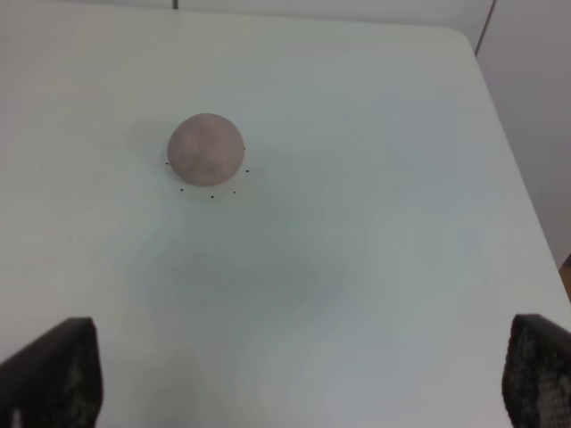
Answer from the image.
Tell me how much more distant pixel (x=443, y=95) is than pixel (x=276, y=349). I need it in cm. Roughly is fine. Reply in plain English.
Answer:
22 centimetres, approximately.
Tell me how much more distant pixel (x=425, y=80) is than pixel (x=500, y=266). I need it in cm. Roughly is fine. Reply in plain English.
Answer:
18 centimetres, approximately.
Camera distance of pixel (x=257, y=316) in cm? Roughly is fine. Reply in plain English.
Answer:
Around 42 centimetres.
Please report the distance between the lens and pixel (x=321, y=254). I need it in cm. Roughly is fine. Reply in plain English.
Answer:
Close to 46 centimetres.
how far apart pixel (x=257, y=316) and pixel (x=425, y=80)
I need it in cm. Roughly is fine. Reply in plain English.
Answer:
38 centimetres
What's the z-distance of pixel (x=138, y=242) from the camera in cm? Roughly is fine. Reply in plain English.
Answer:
46 centimetres or so.
